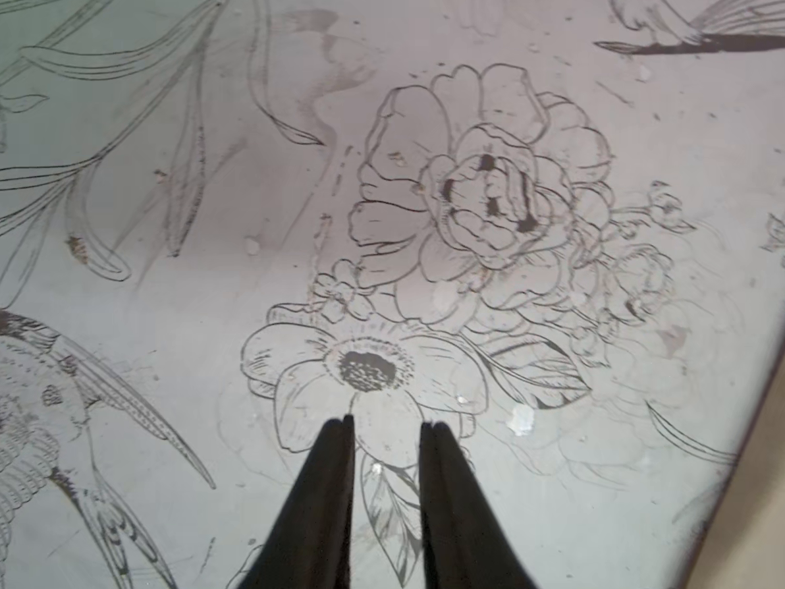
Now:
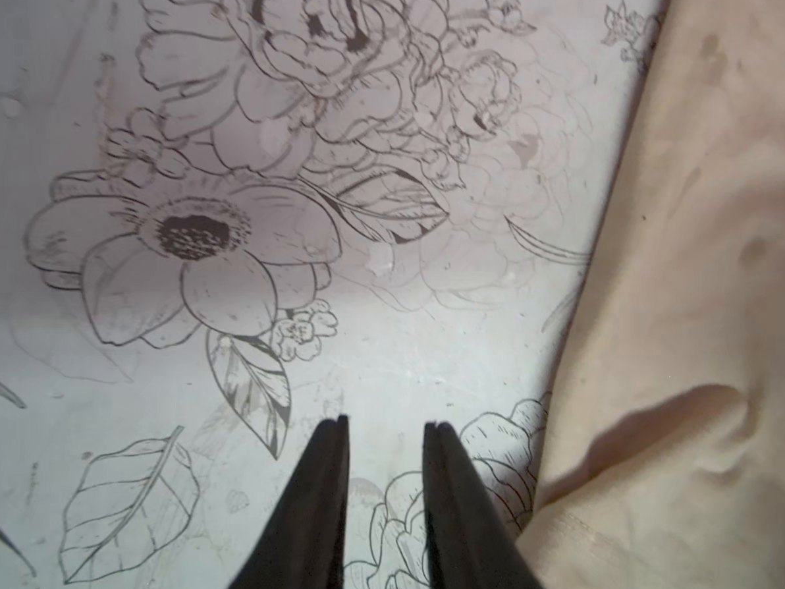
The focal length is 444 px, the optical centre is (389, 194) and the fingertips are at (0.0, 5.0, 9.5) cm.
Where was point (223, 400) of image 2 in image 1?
[367, 520]
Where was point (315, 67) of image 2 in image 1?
[488, 242]
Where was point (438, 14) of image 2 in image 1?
[602, 207]
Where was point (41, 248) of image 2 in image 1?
[252, 360]
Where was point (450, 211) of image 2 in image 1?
[592, 387]
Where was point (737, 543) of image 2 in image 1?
out of view
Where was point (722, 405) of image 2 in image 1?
out of view
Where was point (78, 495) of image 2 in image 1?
[238, 575]
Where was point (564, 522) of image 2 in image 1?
out of view
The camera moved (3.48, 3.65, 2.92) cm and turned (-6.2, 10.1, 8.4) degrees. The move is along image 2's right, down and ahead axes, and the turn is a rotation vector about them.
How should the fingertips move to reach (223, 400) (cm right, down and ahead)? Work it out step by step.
Match in image 1: (367, 520)
Lens distortion: small
Corrected for the turn = (367, 520) rotated by (6.2, -10.1, -8.4) degrees = (334, 461)
Shift in x = 334 − 223 = 111 px
Pixels from centre = 334 − 389 = -55 px
Depth = (focal length × move right − pixels from centre × move ahead) ÷ shift = (444 × 3.48 − (-55) × 2.92) ÷ 111 = (1545.12 − (-160.6)) ÷ 111 = 1705.72 ÷ 111 = 15.4 cm
Right of the camera ≈ -5.7 cm
Down from the camera ≈ 6.7 cm
Offset = (right, down, depth) − fingertips = (-5.7, 6.7, 15.4) − (0.0, 5.0, 9.5) = (-5.7, 1.7, 5.9) cm
Would the fingertips close on that exact spot? no
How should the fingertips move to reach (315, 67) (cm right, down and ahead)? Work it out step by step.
Match in image 1: (488, 242)
Lens distortion: small, but non-square pixels can throw off triangulation
Depth by eye ≈ 15.6 cm
Right of the camera ≈ -2.6 cm
Down from the camera ≈ -4.2 cm
Offset = (right, down, depth) − fingertips = (-2.6, -4.2, 15.6) − (0.0, 5.0, 9.5) = (-2.6, -9.2, 6.1) cm
Would the fingertips close on that exact spot? no
